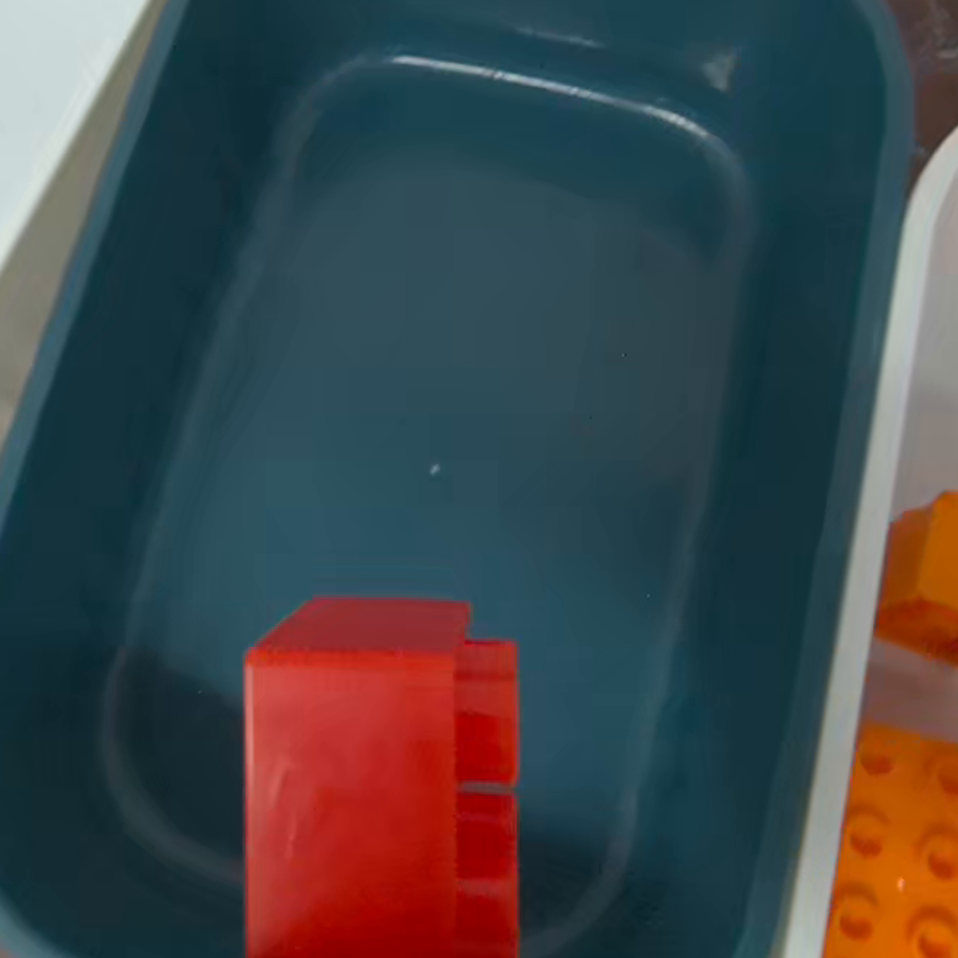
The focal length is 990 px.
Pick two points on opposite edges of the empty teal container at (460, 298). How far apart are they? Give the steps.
Physical size ≈ 16.5 cm
Edge pixels: (27, 383), (851, 533)
Size in pixels = √((851 − 27)² + (533 − 383)²) = 838 px
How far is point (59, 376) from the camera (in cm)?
20.7
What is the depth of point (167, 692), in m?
0.25
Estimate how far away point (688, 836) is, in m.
0.21
